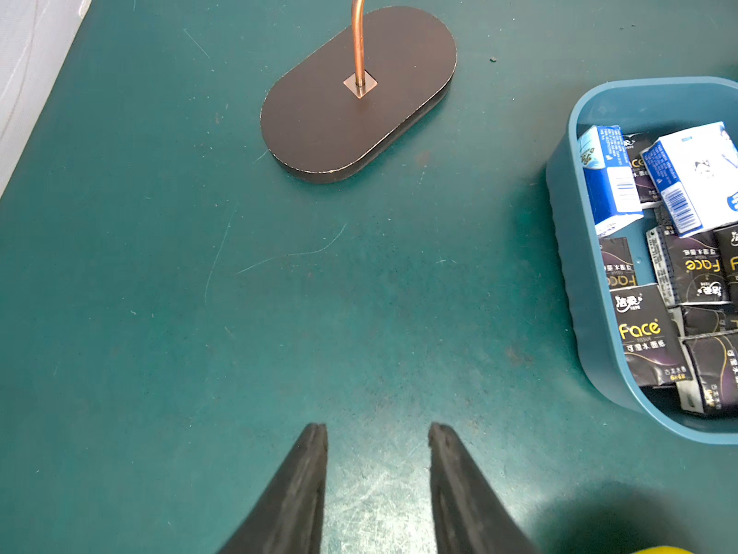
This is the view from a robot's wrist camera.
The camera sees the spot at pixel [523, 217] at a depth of 27.6cm.
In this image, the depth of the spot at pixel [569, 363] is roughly 24.6cm.
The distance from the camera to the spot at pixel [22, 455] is 25.8cm.
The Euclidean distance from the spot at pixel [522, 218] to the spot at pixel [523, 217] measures 0.1cm.
